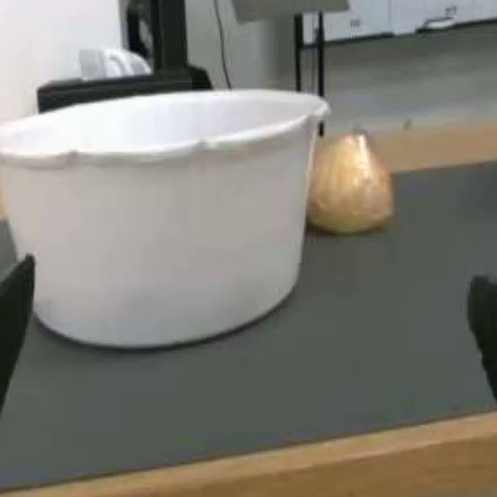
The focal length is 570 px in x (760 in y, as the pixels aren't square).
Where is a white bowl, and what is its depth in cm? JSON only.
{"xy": [158, 207], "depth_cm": 28.8}
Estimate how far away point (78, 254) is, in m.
0.306
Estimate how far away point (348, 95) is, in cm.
312.8
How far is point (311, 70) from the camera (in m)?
2.912
